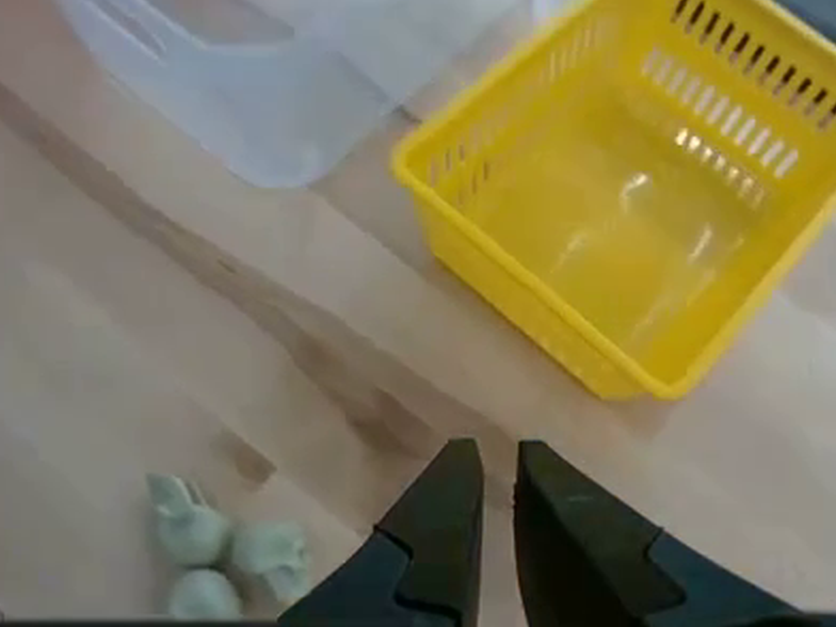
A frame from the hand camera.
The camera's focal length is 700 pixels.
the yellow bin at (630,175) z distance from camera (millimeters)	283
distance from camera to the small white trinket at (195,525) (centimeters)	20.7
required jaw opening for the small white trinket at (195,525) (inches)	0.7
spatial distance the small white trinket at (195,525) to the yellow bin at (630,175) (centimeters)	21.0
